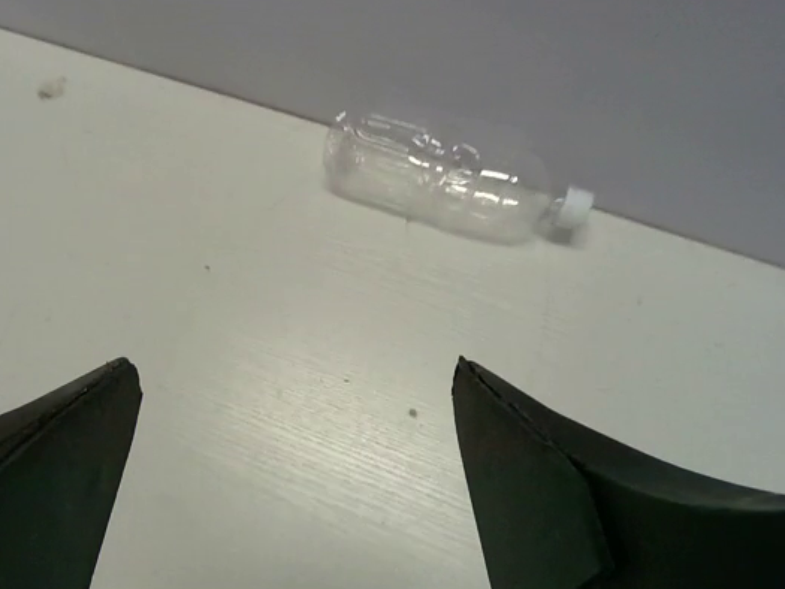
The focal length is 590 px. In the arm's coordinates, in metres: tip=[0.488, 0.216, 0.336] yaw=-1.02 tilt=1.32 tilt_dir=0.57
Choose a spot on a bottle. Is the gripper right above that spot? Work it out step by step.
Bottle: at (388, 165)
Where the gripper would land: (344, 508)
Offset right in the image ≈ 0.041 m
Offset up in the image ≈ 0.274 m
Image right, in the arm's axes = (cos(yaw), sin(yaw)) = (cos(-1.02), sin(-1.02)) = (0.523, -0.852)
Image up, in the arm's axes = (-sin(yaw), cos(yaw)) = (0.852, 0.523)
Move = offset right × image right + offset up × image up = 0.041 × (0.523, -0.852) + 0.274 × (0.852, 0.523) = (0.255, 0.108) m
Goal = tip + move = (0.488, 0.216) + (0.255, 0.108) = (0.743, 0.324) m
Distance to move = √(0.255² + 0.108²) = 0.277 m
Lined up (within 0.02 m)? 0.277 ≥ 0.02, so no
